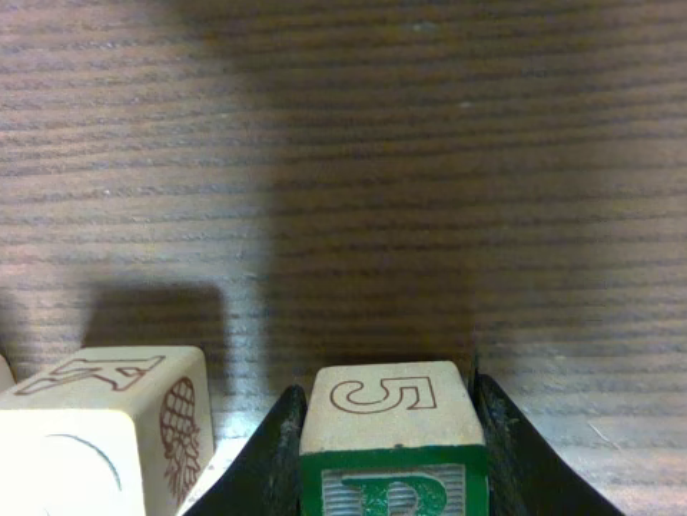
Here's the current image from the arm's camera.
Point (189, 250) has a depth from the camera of 10.4 centimetres.
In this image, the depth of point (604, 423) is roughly 9.9 centimetres.
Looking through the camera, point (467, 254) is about 9.7 centimetres away.
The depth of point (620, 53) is 8.8 centimetres.
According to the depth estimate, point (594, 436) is 10.0 centimetres from the camera.
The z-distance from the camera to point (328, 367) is 10.0 centimetres.
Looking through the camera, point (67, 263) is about 10.7 centimetres away.
